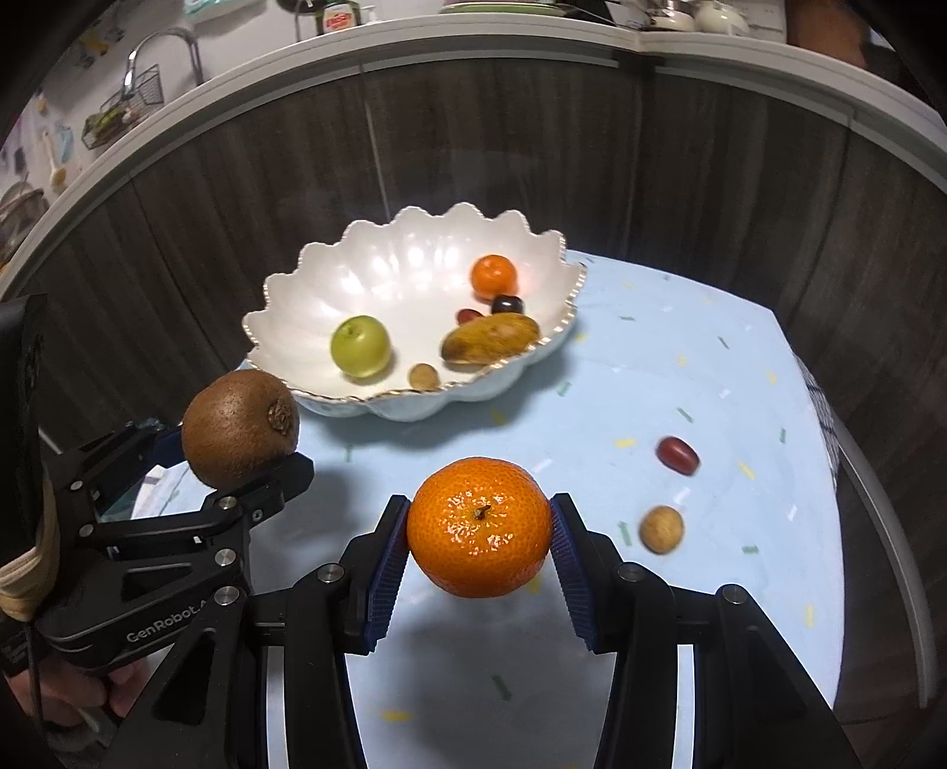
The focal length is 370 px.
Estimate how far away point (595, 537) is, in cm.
8.9
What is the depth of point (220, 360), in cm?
59.5
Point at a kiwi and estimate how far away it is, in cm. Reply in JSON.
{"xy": [240, 425], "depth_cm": 12.4}
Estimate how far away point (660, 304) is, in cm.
33.9
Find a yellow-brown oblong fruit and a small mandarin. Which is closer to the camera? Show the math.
Yellow-brown oblong fruit: pixel (490, 346), depth ~ 25.2 cm
Small mandarin: pixel (494, 275), depth ~ 31.8 cm
Comparison: 25.2 < 31.8
Closer: yellow-brown oblong fruit
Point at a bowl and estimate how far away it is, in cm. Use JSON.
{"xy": [355, 249], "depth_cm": 36.1}
